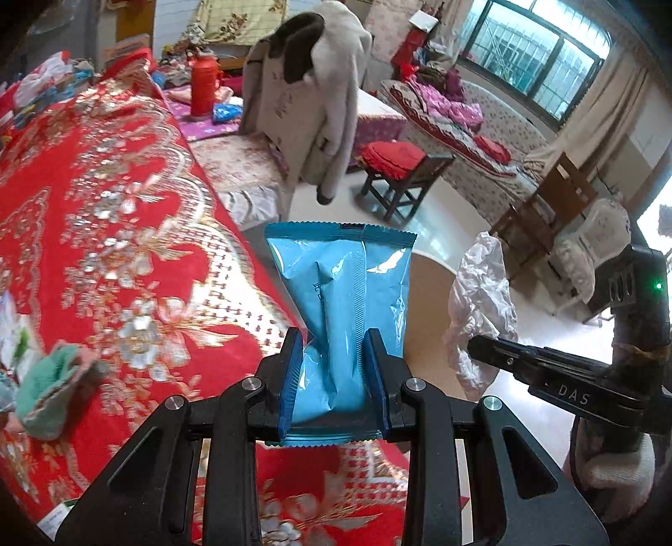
Point to a blue packet, then give the depth in centimetres. Answer: 340,294, 11.8 cm
